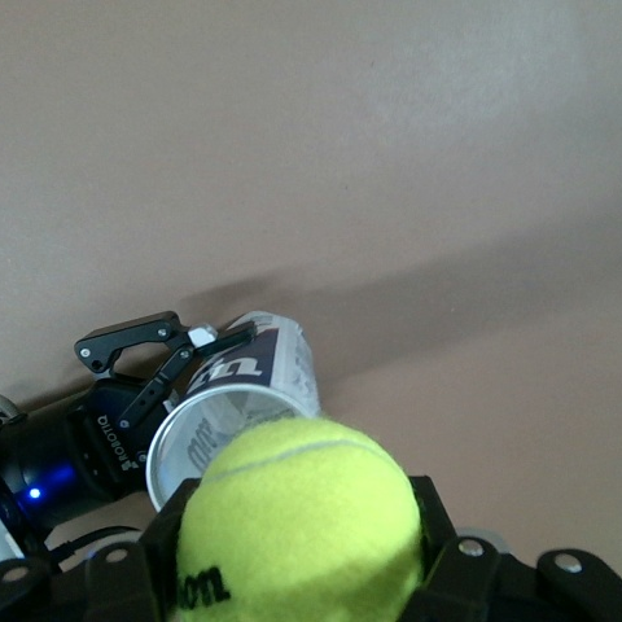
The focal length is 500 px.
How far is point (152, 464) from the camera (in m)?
0.219
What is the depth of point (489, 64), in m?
0.382
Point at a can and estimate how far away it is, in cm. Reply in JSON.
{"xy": [257, 382], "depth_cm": 22.6}
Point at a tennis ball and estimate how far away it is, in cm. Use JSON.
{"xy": [301, 521], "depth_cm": 11.2}
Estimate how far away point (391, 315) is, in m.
0.421
